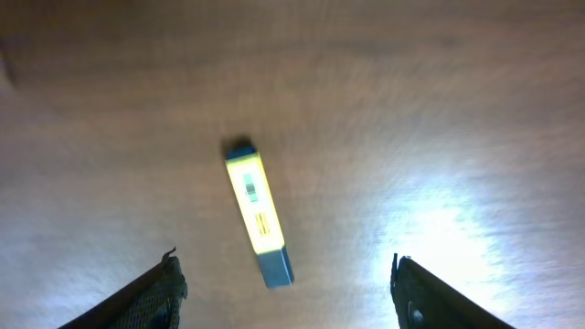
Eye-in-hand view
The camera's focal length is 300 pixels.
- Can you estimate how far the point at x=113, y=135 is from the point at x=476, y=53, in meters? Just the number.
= 0.270
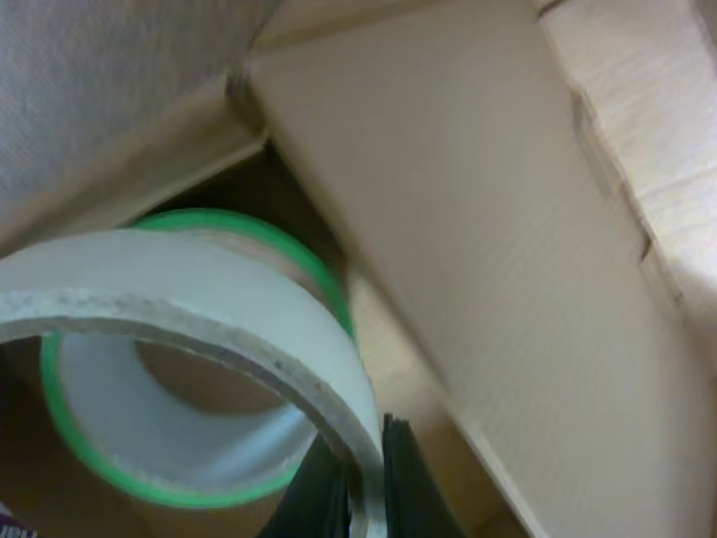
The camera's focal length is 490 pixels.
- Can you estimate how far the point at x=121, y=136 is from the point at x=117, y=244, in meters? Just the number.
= 0.121
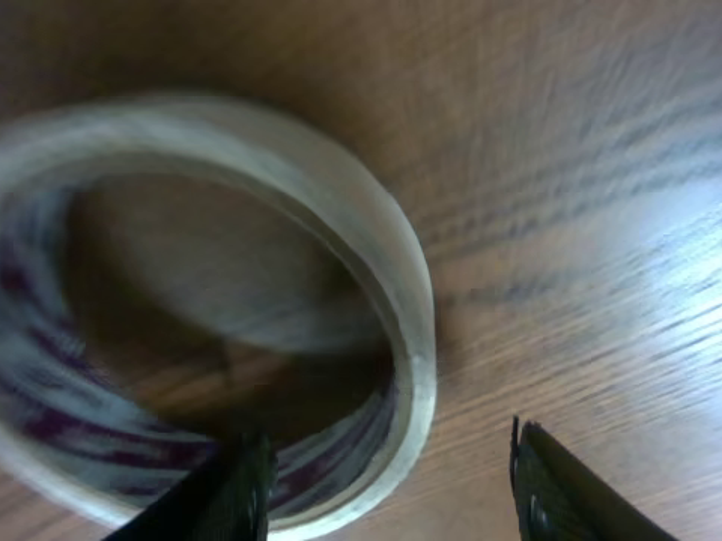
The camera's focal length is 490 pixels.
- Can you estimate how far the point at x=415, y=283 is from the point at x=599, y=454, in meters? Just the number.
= 0.071
